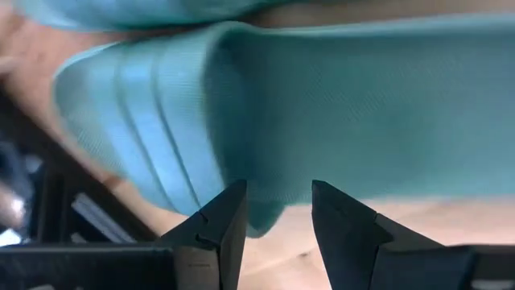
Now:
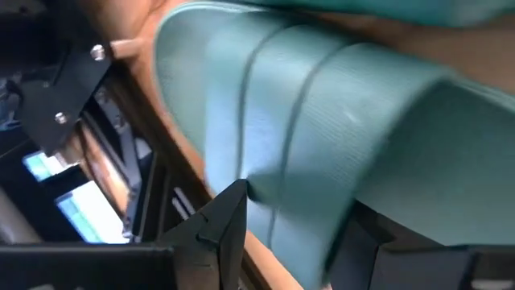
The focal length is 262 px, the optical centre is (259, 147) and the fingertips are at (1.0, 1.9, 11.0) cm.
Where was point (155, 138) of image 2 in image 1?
[48, 152]
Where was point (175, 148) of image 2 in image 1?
[69, 158]
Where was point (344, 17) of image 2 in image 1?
[163, 30]
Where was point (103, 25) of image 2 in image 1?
out of view
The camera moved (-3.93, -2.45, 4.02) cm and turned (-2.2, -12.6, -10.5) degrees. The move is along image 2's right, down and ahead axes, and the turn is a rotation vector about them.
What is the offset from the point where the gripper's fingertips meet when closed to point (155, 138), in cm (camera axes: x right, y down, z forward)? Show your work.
In image 1: (48, 152)
Lens distortion: small
Corrected for the turn = (48, 152) rotated by (2.2, 12.6, 10.5) degrees = (132, 113)
Shift in y = 113 - 138 = -25 px
Pixels from centre = 113 - 147 = -34 px
Depth = (focal length × move down - pixels from centre × move ahead) / shift = (262 × (-2.45) - (-34) × 4.02) / (-25) = (-641.9 - (-136.68)) / (-25) = -505.22 / (-25) = 20.2 cm
Right of the camera = (x - centre x) × depth / focal length = (155 - 259) × 20.2 / 262 = -8.0 cm
Down from the camera = (y - centre y) × depth / focal length = (138 - 147) × 20.2 / 262 = -0.7 cm
Offset = (right, down, depth) - fingertips = (-8.0, -0.7, 20.2) - (1.0, 1.9, 11.0) = (-9.0, -2.6, 9.2) cm
Is that point where the fingertips would close? no
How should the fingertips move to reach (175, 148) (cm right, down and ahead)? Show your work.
In image 1: (69, 158)
Lens distortion: small
Corrected for the turn = (69, 158) rotated by (2.2, 12.6, 10.5) degrees = (147, 121)
Shift in x = 147 - 175 = -28 px
Pixels from centre = 147 - 259 = -112 px
Depth = (focal length × move right - pixels from centre × move ahead) / shift = (262 × (-3.93) - (-112) × 4.02) / (-28) = (-1029.66 - (-450.24)) / (-28) = -579.42 / (-28) = 20.7 cm
Right of the camera = (x - centre x) × depth / focal length = (175 - 259) × 20.7 / 262 = -6.6 cm
Down from the camera = (y - centre y) × depth / focal length = (148 - 147) × 20.7 / 262 = 0.1 cm
Offset = (right, down, depth) - fingertips = (-6.6, 0.1, 20.7) - (1.0, 1.9, 11.0) = (-7.6, -1.8, 9.7) cm
Is that point where the fingertips would close? no
